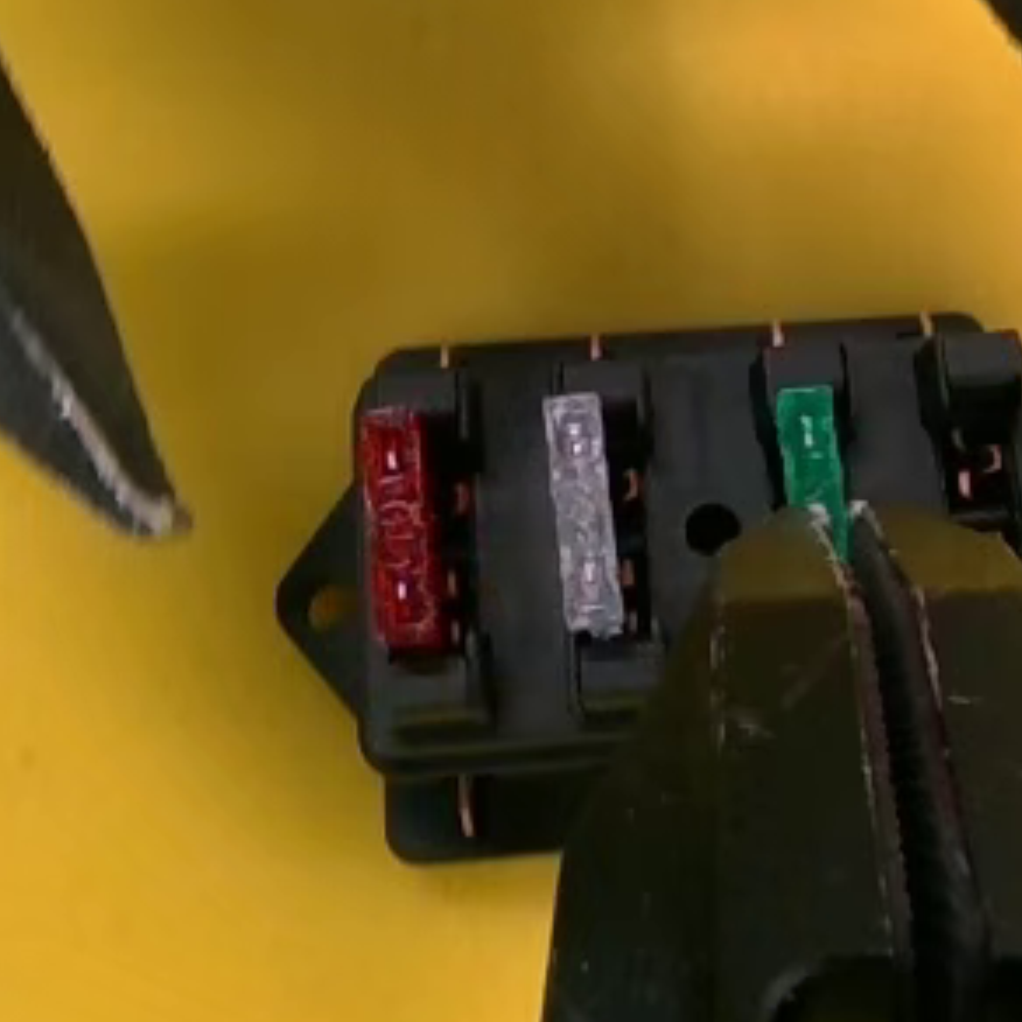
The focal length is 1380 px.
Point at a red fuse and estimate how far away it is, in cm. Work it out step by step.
Location: (390, 435)
Edge pixels: (385, 409), (414, 652)
Size in pixels = √((414 - 385)² + (652 - 409)²) = 245 px
Actual size ≈ 2.2 cm
Distance = focal length × actual size / size in pixels = 1380 × 2.2 / 245 = 12.4 cm
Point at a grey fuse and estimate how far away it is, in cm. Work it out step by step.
Location: (593, 603)
Edge pixels: (568, 393), (595, 633)
Size in pixels = √((595 - 568)² + (633 - 393)²) = 242 px
Actual size ≈ 2.3 cm
Distance = focal length × actual size / size in pixels = 1380 × 2.3 / 242 = 13.1 cm
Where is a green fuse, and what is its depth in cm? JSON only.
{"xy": [803, 407], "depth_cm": 12.6}
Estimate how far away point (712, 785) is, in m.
0.066
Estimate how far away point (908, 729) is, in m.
0.072
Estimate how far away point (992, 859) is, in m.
0.062
